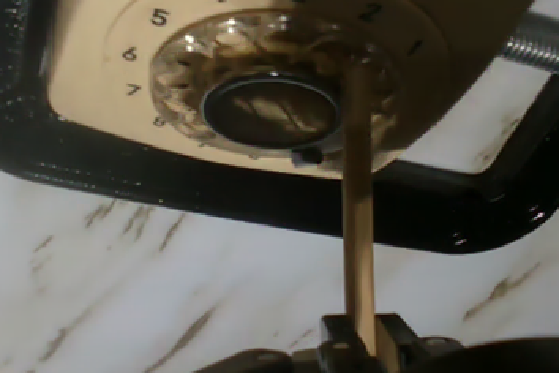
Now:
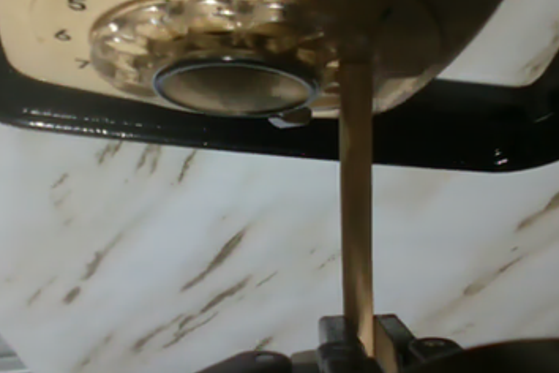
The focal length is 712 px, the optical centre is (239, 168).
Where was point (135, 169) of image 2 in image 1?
[120, 235]
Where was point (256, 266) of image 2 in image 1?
[219, 350]
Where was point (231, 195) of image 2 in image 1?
[207, 268]
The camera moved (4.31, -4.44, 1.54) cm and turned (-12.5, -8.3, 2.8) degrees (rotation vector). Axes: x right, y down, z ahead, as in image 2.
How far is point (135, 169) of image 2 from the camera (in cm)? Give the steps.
Same point in image 1: (120, 235)
Lens distortion: small
Corrected for the turn = (120, 235) rotated by (12.5, 8.3, -2.8) degrees = (224, 82)
Shift in x = 224 - 135 = 89 px
Pixels from centre = 224 - 239 = -15 px
Depth = (focal length * move right - pixels from centre * move ahead) / shift = (712 * 4.31 - (-15) * 1.54) / 89 = (3068.72 - (-23.1)) / 89 = 3091.82 / 89 = 34.7 cm
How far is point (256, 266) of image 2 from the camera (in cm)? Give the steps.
Same point in image 1: (219, 350)
Lens distortion: small
Corrected for the turn = (219, 350) rotated by (12.5, 8.3, -2.8) degrees = (327, 190)
Shift in y = 190 - 266 = -76 px
Pixels from centre = 190 - 168 = 22 px
Depth = (focal length * move down - pixels from centre * move ahead) / shift = (712 * (-4.44) - 22 * 1.54) / (-76) = (-3161.28 - 33.88) / (-76) = -3195.16 / (-76) = 42.0 cm
